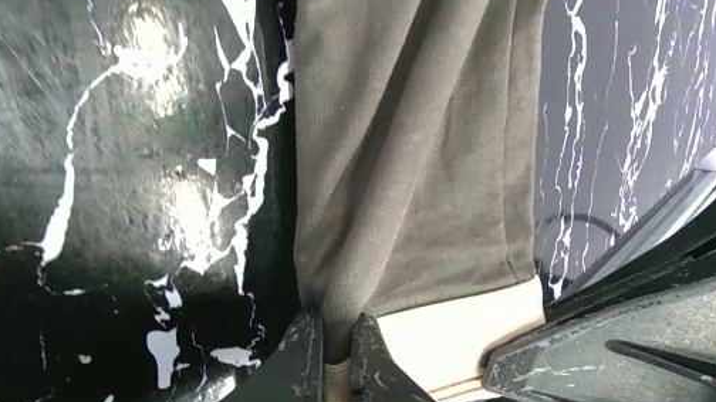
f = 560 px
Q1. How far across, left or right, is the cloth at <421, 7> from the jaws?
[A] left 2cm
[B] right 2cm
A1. B

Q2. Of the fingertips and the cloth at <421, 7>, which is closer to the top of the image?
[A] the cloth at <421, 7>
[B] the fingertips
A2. A

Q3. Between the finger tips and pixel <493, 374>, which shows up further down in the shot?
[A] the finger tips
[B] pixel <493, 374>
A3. B

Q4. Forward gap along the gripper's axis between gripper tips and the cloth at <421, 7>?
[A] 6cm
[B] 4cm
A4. A

